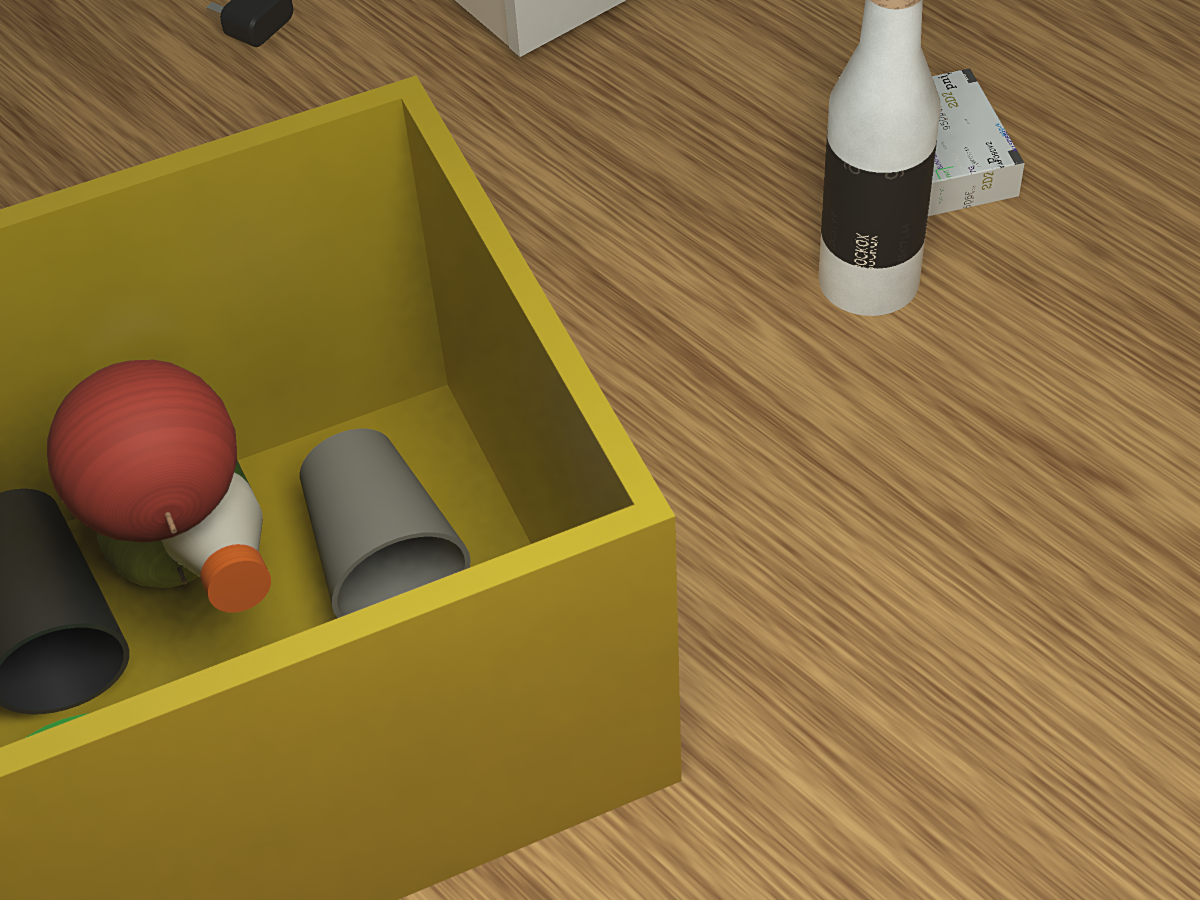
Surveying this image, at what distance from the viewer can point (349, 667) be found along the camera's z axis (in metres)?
0.79

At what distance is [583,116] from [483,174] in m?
0.08

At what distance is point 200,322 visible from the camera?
1024mm

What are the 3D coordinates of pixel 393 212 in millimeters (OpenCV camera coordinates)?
(-107, -123, 1024)

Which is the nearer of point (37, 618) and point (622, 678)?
point (622, 678)

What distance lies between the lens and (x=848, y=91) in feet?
3.46

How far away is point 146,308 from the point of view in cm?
100.1

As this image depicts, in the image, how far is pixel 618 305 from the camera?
3.861ft

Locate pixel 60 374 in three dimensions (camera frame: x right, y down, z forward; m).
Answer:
(-0.274, -0.038, 1.009)

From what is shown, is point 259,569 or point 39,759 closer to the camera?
point 39,759

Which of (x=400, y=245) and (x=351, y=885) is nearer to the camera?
(x=351, y=885)

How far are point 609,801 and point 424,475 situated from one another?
23.2cm

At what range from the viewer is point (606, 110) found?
4.209 ft

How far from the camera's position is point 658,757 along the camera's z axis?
95.1 cm

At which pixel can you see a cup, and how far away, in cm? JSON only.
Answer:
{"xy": [48, 603], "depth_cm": 97.5}

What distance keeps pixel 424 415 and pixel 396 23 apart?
0.35 m

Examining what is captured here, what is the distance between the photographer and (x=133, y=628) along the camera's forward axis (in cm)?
104.5

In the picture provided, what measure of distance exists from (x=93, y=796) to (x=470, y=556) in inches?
12.73
